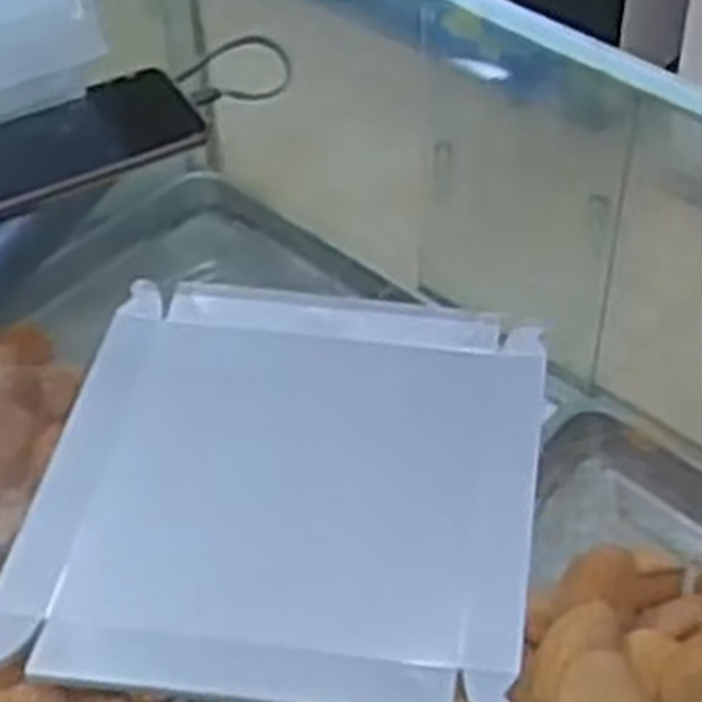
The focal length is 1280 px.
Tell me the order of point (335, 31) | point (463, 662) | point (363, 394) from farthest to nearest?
point (335, 31) → point (363, 394) → point (463, 662)

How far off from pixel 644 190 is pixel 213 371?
1353 mm

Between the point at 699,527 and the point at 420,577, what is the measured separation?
1.542ft

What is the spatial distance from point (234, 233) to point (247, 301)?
0.566 metres

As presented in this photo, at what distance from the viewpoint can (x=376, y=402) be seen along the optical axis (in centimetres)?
65.3

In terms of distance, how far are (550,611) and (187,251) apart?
21.49 inches

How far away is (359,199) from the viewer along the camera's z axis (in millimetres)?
2446

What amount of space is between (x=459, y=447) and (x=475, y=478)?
0.021m

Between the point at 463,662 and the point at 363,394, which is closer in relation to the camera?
the point at 463,662

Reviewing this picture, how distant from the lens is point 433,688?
1.763 ft

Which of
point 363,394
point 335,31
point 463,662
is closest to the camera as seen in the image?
point 463,662

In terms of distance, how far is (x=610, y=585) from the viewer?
869 millimetres

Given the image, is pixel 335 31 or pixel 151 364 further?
pixel 335 31

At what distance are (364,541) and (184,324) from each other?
153mm

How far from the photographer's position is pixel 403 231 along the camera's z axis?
245.5 cm

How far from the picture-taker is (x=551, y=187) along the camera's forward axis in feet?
7.638

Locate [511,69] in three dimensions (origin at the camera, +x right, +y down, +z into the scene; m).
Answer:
(0.292, -0.514, 2.293)

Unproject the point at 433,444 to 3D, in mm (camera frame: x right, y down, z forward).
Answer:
(40, 45, 629)

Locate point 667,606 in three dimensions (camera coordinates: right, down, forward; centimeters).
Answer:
(22.9, 18.4, 93.3)

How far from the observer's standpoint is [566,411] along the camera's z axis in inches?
40.65

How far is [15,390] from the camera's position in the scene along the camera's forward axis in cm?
91.4

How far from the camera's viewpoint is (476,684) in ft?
1.752

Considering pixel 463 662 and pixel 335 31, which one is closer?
pixel 463 662
